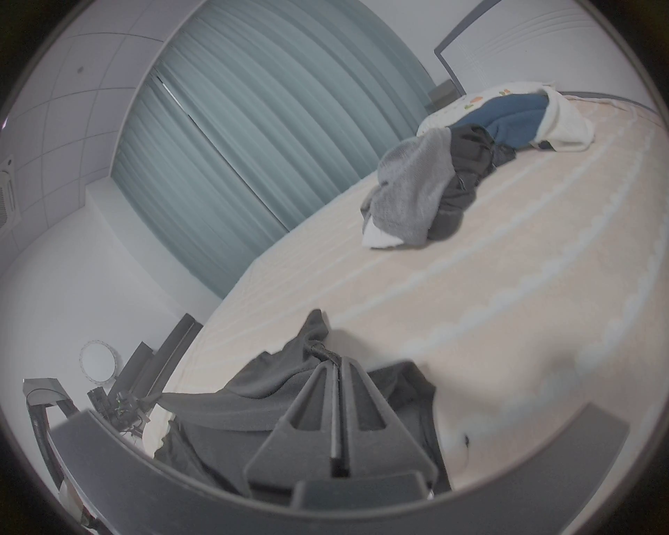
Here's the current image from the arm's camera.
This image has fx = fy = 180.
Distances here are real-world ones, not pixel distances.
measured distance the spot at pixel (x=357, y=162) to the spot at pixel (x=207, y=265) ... 2.02m.
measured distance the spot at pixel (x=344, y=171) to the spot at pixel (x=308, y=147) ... 0.34m.
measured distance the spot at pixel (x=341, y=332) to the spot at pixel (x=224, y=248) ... 2.02m.
